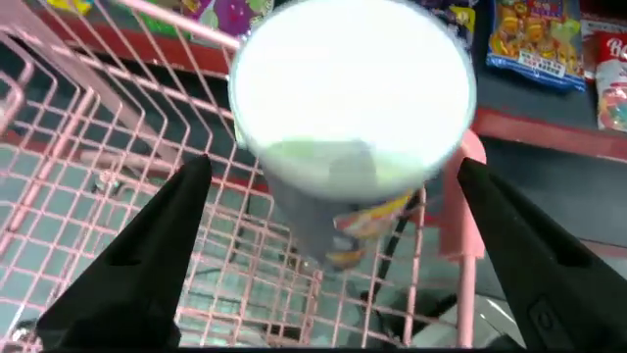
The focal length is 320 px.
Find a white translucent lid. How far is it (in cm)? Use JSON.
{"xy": [354, 89], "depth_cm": 8.8}
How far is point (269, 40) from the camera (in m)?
0.09
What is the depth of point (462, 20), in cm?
49.2
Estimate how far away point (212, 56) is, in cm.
42.8
